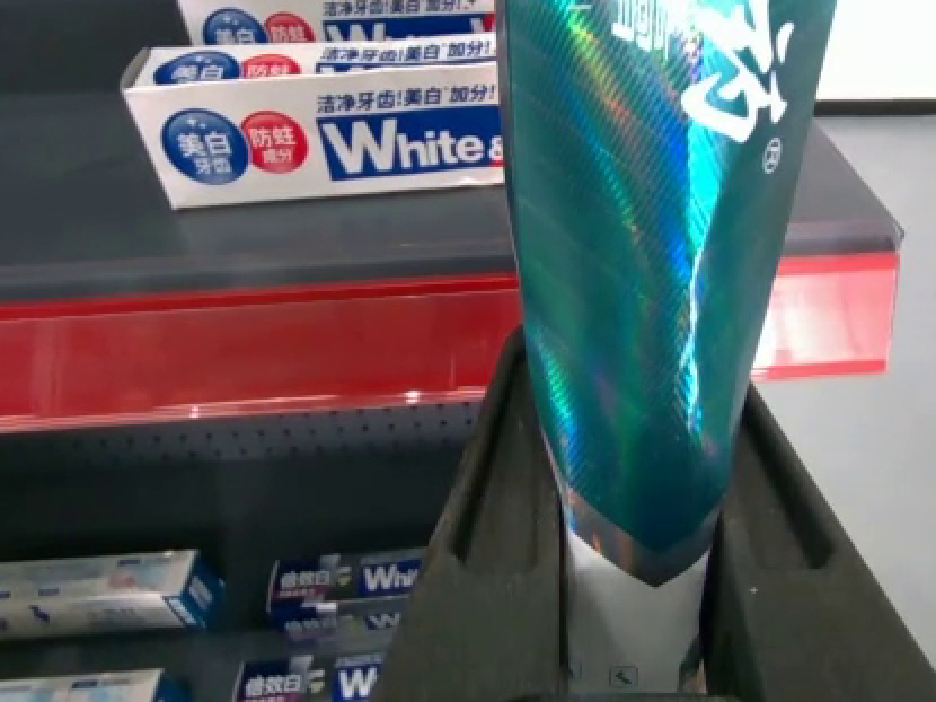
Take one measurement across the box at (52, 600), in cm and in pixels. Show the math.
Actual size ≈ 5.9 cm
Edge pixels: (50, 561), (55, 635)
Apparent size = √((55 − 50)² + (635 − 561)²) = 74 px
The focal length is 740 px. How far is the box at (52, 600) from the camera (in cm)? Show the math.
Distance from the camera = focal length × actual size ÷ apparent size = 740 × 5.9 ÷ 74 = 59.0 cm
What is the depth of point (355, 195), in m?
0.269
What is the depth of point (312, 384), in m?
0.242
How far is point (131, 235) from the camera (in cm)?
25.5
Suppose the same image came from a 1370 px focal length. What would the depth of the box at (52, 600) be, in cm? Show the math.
Distance from the camera = focal length × actual size ÷ apparent size = 1370 × 5.9 ÷ 74 = 109.2 cm
